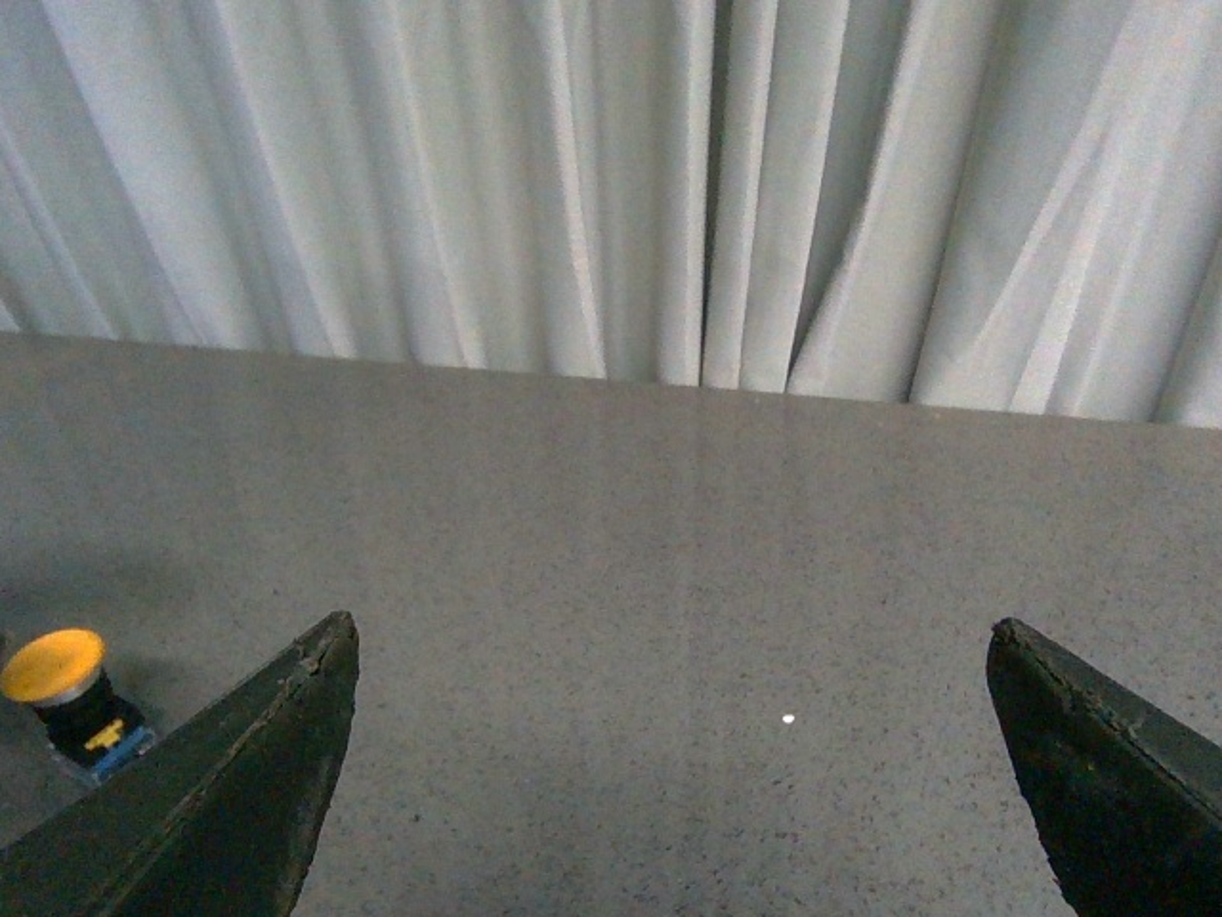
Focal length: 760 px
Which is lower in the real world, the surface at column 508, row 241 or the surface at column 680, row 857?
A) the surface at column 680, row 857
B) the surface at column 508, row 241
A) the surface at column 680, row 857
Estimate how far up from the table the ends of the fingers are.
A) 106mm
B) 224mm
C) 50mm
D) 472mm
B) 224mm
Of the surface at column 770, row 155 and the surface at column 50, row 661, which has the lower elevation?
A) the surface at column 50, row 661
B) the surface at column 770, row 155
A) the surface at column 50, row 661
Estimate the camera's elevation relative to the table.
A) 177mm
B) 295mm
B) 295mm
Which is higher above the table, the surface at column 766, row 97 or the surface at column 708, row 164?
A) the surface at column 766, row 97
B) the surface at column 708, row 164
A) the surface at column 766, row 97
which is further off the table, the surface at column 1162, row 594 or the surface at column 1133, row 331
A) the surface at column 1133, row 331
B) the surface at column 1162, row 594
A) the surface at column 1133, row 331
